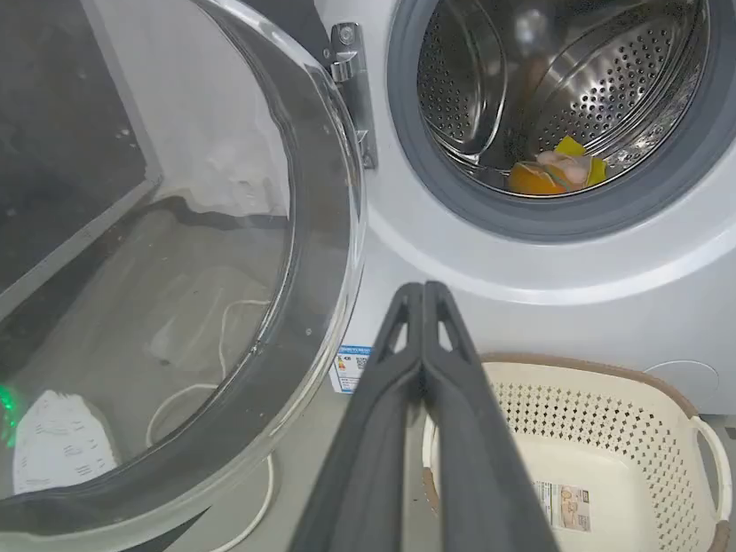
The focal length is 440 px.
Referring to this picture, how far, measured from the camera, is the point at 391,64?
1.331 feet

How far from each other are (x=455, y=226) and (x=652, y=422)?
359mm

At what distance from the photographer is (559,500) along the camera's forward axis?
21.24 inches

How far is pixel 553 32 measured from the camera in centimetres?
66.5

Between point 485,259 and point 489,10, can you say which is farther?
point 489,10

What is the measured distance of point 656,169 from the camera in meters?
0.417

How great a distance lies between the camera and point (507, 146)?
0.804 m

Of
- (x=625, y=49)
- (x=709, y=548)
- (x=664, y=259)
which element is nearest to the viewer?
(x=709, y=548)

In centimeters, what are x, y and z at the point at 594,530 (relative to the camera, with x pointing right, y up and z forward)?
(28.1, -32.0, 50.4)

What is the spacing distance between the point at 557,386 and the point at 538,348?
0.197ft

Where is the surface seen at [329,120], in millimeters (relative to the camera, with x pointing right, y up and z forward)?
(-22, 91, 257)

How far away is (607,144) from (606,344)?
33.8 centimetres

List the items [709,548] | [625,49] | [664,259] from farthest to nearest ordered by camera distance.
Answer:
[625,49], [664,259], [709,548]

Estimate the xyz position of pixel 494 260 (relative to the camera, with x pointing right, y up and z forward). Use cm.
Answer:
(15.3, 1.8, 51.1)

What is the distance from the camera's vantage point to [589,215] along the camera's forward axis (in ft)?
1.485

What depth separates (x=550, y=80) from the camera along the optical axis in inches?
27.79

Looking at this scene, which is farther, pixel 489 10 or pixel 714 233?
pixel 489 10

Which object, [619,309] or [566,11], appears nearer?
[619,309]

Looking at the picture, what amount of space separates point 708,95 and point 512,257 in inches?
10.13

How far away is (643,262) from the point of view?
1.509 ft

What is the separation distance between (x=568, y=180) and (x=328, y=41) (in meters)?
0.426

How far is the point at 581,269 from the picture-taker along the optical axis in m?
0.487

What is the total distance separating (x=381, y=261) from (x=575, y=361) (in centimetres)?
28.4
